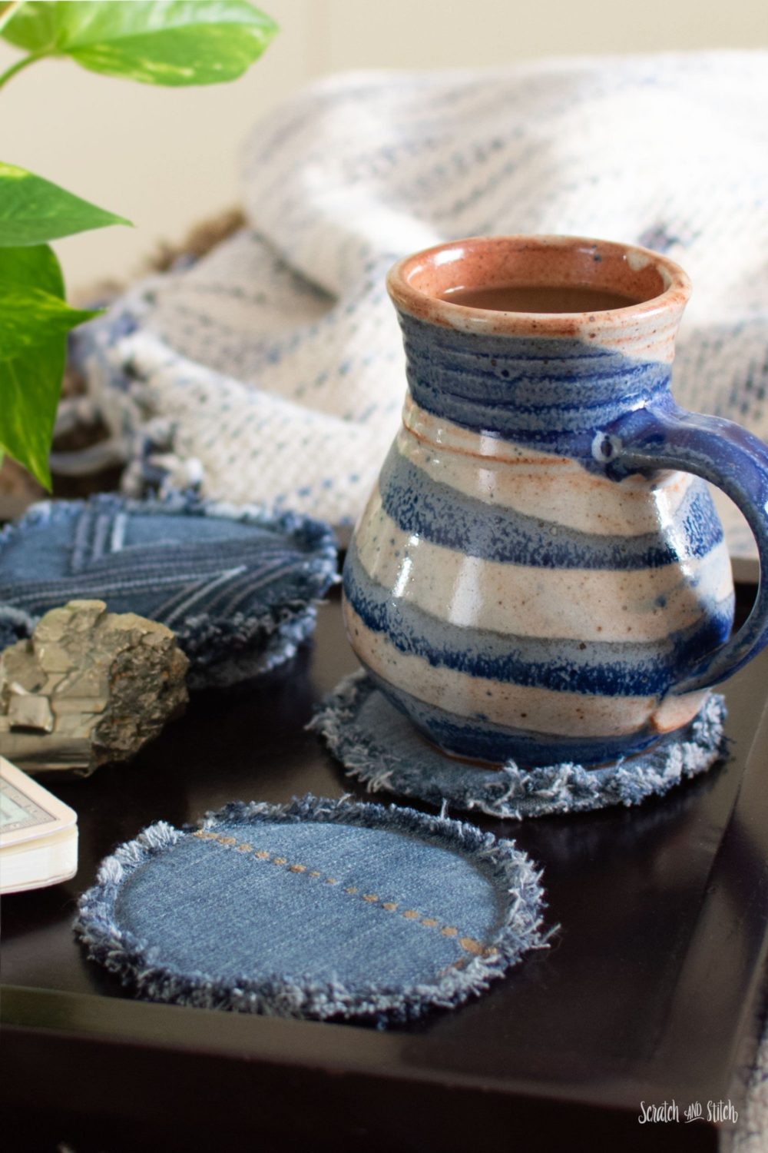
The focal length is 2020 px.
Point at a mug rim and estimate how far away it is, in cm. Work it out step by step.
Location: (537, 320)
Opposite edges: (387, 286), (689, 288)
Size in pixels = sqrt((689 - 387)^2 + (288 - 286)^2) = 302 px
Real size: about 7.8 cm
Distance = focal length * real size / size in pixels = 2020 * 7.8 / 302 = 52.2 cm
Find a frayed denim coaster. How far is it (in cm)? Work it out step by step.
Location: (313, 910)
Opposite edges: (78, 917), (541, 910)
Size in pixels = sqrt((541 - 78)^2 + (917 - 910)^2) = 463 px
Real size: about 11.6 cm
Distance = focal length * real size / size in pixels = 2020 * 11.6 / 463 = 50.6 cm
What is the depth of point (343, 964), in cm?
48.6
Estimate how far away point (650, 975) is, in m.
0.491
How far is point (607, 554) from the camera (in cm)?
53.1
